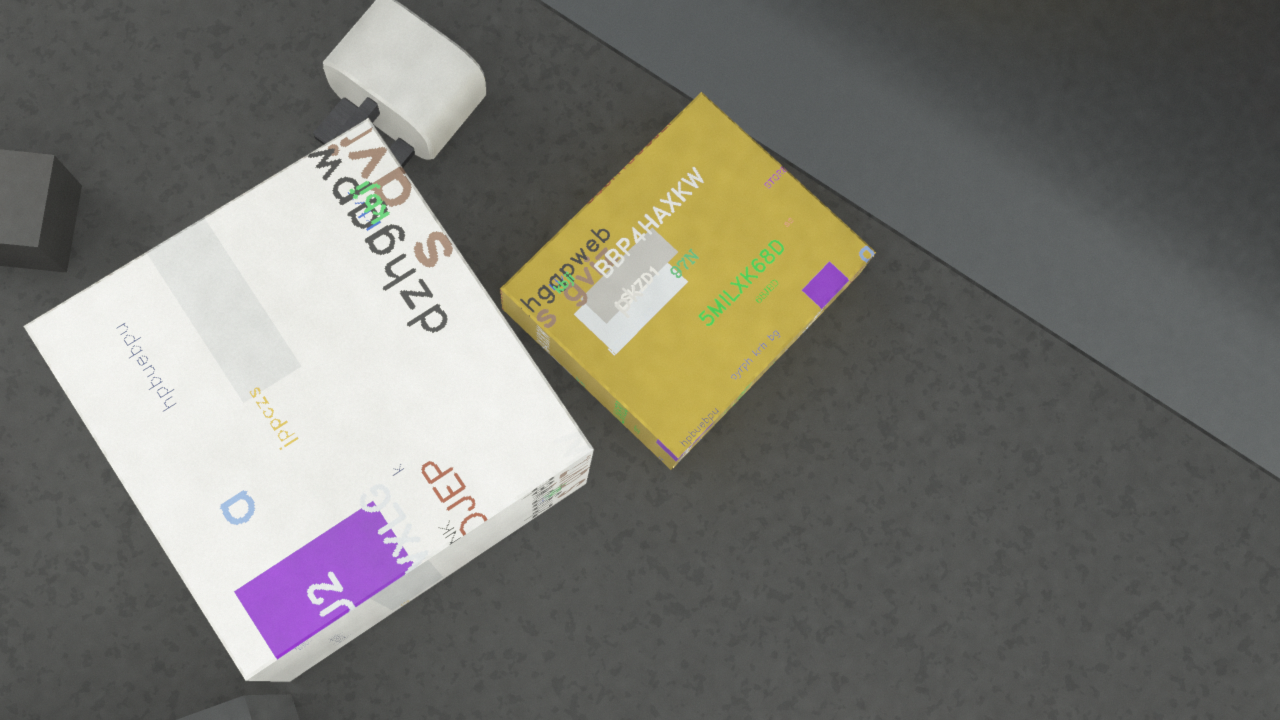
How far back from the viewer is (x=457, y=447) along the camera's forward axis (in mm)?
405

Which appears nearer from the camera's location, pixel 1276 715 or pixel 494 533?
pixel 494 533

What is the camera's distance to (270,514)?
15.70 inches

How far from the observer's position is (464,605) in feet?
1.534

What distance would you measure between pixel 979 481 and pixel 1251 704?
0.107 meters

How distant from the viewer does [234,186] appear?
19.29 inches

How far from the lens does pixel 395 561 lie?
398 mm

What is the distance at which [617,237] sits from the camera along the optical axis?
18.37 inches

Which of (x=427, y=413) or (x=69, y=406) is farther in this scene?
(x=69, y=406)

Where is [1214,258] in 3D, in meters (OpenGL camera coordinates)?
(0.177, 0.031, -0.477)

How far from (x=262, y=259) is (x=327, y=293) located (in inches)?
0.78

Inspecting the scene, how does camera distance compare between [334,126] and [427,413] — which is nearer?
[427,413]

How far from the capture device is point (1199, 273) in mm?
491

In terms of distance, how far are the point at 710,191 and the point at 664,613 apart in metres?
0.129

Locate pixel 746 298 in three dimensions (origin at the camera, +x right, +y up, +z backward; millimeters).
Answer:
(32, 19, -465)

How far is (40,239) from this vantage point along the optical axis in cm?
45.5

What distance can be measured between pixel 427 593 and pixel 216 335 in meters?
0.109
